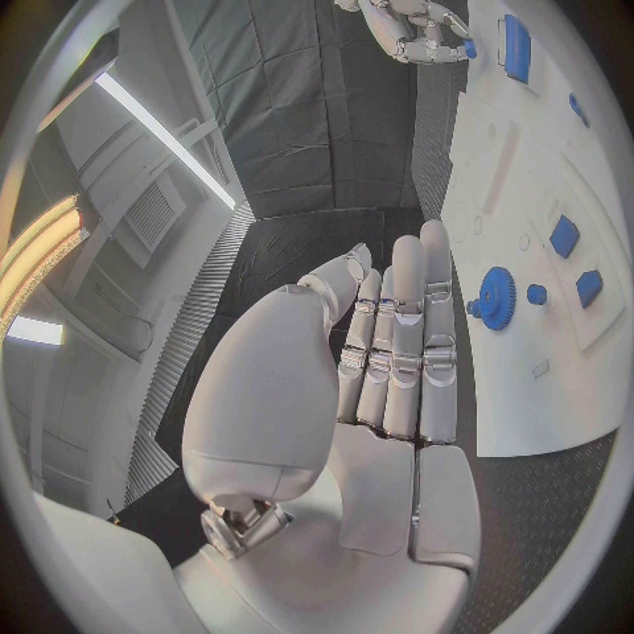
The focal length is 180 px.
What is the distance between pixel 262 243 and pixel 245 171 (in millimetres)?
474

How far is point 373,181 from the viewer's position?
3.416 ft

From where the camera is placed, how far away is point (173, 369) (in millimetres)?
990

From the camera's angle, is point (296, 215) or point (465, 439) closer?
point (465, 439)

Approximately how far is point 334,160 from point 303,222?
0.420 m

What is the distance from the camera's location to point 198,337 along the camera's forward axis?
1.063 metres

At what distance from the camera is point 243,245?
4.310 ft

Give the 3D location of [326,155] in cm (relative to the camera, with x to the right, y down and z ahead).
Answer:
(4.2, -83.6, 97.2)

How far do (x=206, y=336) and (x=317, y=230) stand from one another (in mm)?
938

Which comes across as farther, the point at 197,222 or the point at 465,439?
the point at 197,222

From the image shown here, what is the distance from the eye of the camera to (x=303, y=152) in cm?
97.9

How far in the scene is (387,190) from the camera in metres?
1.063

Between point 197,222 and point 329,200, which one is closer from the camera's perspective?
point 329,200

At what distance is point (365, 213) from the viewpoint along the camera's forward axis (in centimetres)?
115.8

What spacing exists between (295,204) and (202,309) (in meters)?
0.940

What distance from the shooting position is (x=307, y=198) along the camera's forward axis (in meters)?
1.222

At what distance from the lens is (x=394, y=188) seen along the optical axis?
1038 mm

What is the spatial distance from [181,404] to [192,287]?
82.1 cm

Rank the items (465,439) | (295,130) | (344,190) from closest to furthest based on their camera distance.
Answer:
(465,439), (295,130), (344,190)

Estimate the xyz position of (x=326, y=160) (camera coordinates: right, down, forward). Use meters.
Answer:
(0.043, -0.821, 0.998)

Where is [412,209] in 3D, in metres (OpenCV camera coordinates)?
(0.655, -0.621, 1.091)

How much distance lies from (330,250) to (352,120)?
655 millimetres

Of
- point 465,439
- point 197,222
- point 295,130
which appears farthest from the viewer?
point 197,222
